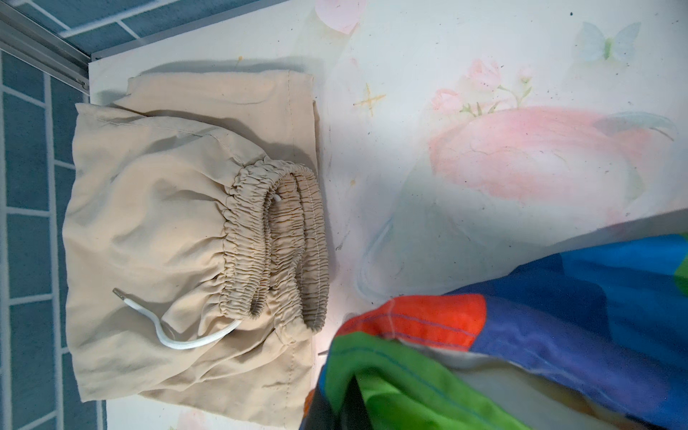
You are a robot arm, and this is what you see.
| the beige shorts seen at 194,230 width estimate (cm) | 26.7 |
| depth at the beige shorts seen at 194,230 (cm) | 20.4 |
